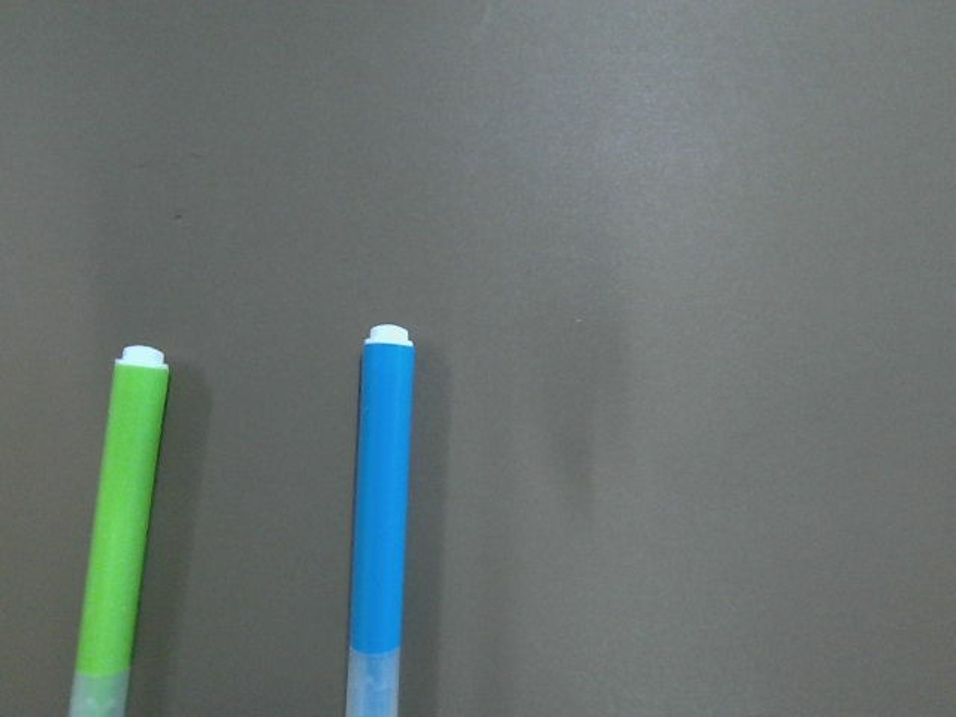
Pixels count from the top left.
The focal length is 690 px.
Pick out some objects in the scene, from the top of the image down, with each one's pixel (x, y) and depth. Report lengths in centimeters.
1. blue marker pen: [387, 371]; 21.1 cm
2. green marker pen: [141, 377]; 20.9 cm

